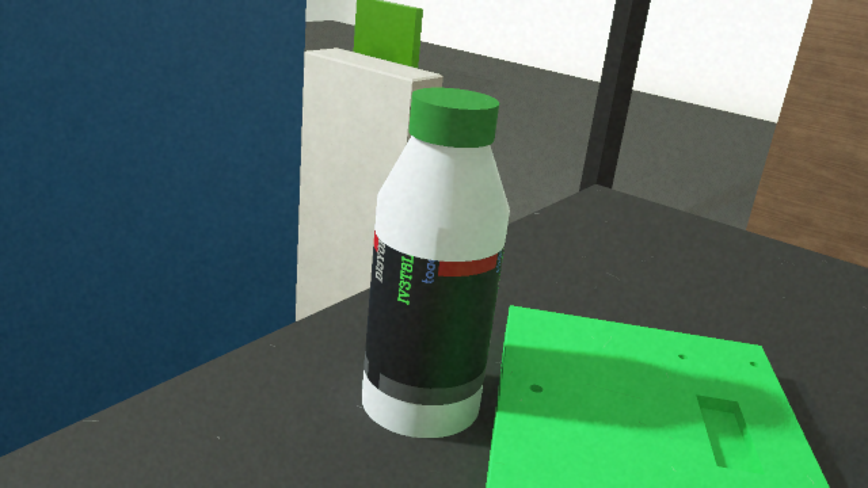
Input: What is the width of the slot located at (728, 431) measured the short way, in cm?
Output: 1.6 centimetres
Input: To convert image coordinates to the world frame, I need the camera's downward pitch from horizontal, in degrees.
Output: 24 deg
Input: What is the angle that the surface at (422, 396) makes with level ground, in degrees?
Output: 90 deg
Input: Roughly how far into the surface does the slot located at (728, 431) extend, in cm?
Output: 0.6 centimetres
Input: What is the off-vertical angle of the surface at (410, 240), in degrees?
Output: 0 deg
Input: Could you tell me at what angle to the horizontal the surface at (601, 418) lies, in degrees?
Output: 0 deg
